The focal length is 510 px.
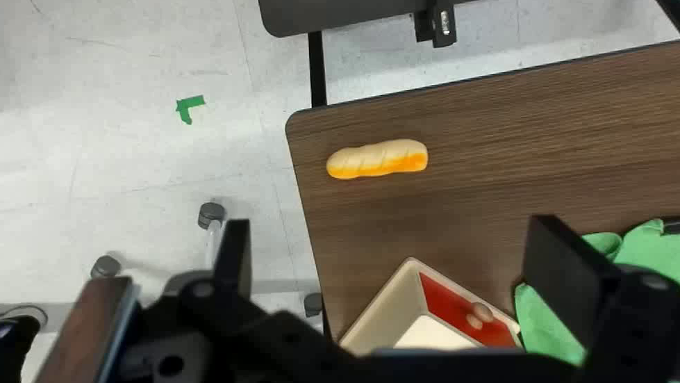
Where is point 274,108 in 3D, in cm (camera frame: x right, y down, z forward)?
(-16.3, -20.5, 123.6)

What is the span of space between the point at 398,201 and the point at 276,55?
0.749 m

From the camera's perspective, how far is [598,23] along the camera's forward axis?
43.30 inches

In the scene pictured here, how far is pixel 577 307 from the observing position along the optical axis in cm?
14.1

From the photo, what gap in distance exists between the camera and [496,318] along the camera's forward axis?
57.7cm

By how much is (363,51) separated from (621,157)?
0.737 meters

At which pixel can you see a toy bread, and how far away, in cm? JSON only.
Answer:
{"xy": [377, 158], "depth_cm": 51.6}

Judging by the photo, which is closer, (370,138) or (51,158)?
(370,138)

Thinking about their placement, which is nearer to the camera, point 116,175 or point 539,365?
point 539,365

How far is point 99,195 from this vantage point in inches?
53.18

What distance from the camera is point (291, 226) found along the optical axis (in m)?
1.356

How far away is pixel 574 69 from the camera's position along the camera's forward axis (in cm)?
48.7

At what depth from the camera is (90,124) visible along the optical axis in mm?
1274

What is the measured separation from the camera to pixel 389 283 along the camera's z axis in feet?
1.902

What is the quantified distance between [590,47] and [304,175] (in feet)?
2.813

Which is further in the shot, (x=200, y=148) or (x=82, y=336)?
(x=200, y=148)

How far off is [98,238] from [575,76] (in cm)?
130.5

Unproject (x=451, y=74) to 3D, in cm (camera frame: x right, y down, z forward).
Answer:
(25.0, -26.3, 116.2)
